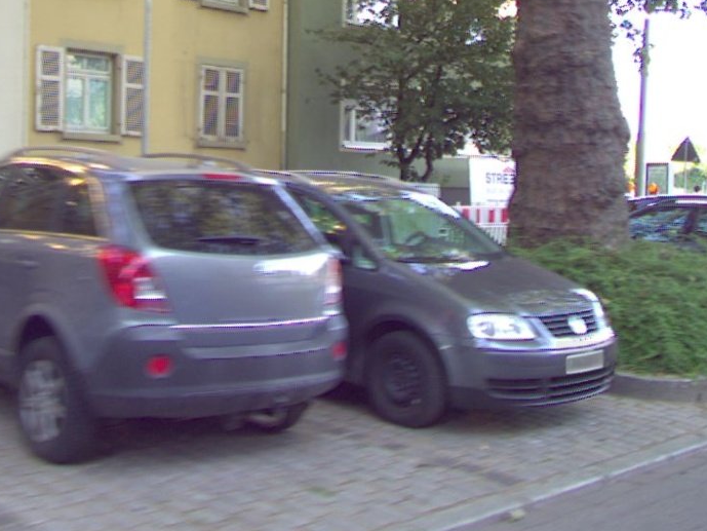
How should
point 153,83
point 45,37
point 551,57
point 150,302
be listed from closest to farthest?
point 150,302
point 551,57
point 45,37
point 153,83

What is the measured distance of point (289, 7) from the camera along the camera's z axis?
2335cm

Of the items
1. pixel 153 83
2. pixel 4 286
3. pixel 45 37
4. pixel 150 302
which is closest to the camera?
pixel 150 302

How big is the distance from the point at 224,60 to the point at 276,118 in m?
2.01

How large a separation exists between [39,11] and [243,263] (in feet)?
48.4

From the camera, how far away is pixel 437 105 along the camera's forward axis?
20.8m

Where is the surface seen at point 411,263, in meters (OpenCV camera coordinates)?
(0.38, -0.02, 7.08)

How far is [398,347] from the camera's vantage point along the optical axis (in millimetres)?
7156

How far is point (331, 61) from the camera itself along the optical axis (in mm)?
23974

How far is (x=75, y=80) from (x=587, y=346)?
1479cm

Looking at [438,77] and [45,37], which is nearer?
[45,37]

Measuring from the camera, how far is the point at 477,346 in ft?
22.1

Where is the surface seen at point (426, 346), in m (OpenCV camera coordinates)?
(0.46, 0.51, 6.92)

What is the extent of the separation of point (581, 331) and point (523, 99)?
389 cm

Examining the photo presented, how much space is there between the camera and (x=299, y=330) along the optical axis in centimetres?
582

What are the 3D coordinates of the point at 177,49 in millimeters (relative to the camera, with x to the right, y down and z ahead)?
(-3723, -4391, 21052)

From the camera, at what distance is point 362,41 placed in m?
20.6

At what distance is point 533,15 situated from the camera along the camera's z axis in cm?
1021

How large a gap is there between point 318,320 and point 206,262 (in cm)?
87

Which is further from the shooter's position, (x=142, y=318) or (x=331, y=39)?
(x=331, y=39)

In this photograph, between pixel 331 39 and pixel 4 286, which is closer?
pixel 4 286

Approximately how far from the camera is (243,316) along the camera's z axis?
218 inches

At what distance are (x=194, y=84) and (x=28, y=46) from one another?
4.17m
